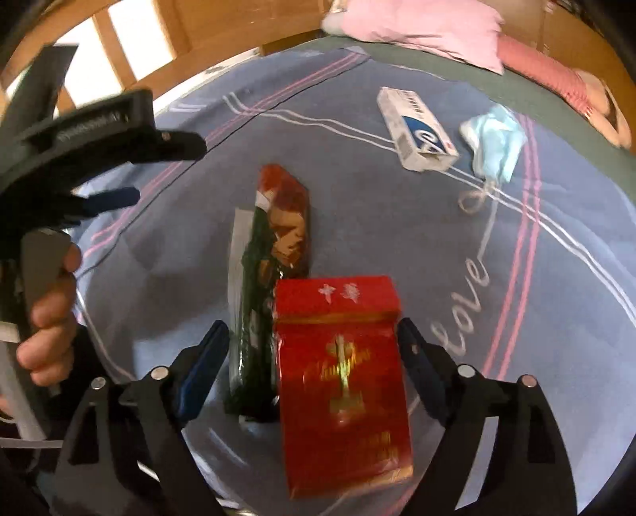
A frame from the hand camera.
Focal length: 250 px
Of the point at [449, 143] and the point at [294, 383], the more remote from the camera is the point at [449, 143].
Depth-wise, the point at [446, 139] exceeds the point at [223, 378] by 57 millimetres.
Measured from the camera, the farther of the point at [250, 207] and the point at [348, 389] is the point at [250, 207].
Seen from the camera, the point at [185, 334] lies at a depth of 140 millimetres.
